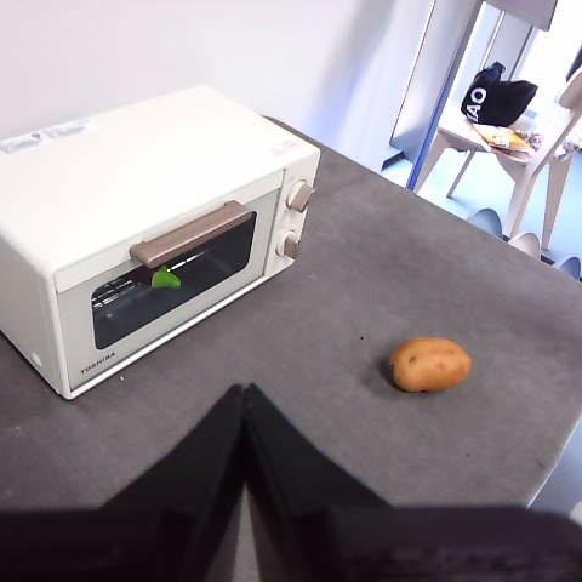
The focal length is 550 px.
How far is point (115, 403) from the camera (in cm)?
59.3
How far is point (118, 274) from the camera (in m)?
0.506
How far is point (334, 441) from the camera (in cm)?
59.0
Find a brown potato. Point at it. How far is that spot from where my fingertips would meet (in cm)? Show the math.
Where the fingertips would meet: pixel (247, 423), depth ≈ 12.3 cm
Brown potato: pixel (429, 364), depth ≈ 62.0 cm
Forward = object depth - fingertip depth = 62.0 - 12.3 = 49.7 cm
Right of the fingertips ≈ 20.9 cm
Down from the fingertips ≈ 5.2 cm
Total distance = √(forward² + right² + down²) = √(49.7² + 20.9² + 5.2²) = 54.2 cm
